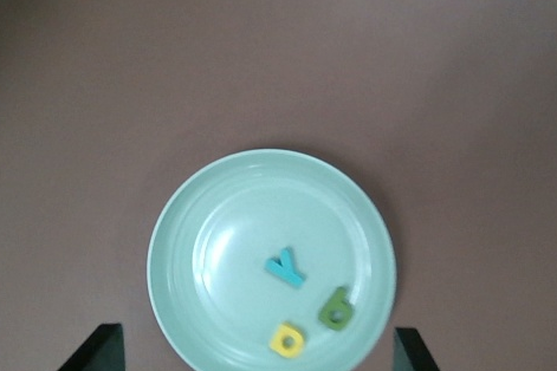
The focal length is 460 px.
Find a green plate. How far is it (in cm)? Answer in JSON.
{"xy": [259, 203], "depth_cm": 37.8}
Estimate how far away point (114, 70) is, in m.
0.395
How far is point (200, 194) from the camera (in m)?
0.373
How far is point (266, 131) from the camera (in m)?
0.384
